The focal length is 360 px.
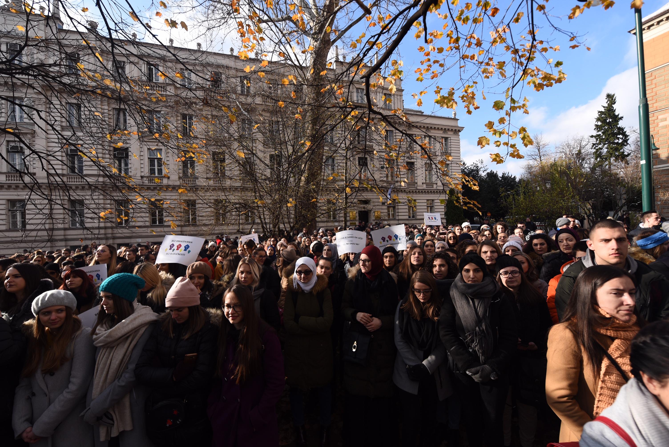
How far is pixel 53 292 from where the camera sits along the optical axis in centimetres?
298

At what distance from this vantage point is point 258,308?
13.9ft

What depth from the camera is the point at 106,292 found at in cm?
311

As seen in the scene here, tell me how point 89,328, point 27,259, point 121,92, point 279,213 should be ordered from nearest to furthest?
1. point 89,328
2. point 121,92
3. point 27,259
4. point 279,213

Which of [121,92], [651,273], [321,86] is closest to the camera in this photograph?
[651,273]

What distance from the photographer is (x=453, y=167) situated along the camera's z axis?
36344 mm

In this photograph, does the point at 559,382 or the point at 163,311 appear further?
the point at 163,311

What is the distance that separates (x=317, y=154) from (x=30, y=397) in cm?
752

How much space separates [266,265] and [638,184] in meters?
36.6

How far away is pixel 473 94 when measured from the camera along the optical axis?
4918 millimetres

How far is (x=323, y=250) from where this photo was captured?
24.3ft

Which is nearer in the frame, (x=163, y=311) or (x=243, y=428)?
(x=243, y=428)

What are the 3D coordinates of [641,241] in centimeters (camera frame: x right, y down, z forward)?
(358, 21, 416)

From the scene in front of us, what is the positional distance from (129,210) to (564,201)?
2865 centimetres

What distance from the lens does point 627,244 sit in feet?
9.80

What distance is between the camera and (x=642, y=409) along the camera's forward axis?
1.37 m

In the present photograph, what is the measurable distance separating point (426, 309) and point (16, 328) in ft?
12.1

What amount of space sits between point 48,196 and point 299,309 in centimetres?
347

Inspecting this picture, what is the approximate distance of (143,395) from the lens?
303 cm

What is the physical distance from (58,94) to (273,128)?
7471 millimetres

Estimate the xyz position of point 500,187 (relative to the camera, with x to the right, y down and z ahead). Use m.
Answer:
(20.60, -4.48, 44.25)

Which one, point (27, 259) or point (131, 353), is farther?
point (27, 259)

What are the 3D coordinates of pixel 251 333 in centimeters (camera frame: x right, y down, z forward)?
(-71, 93, 304)
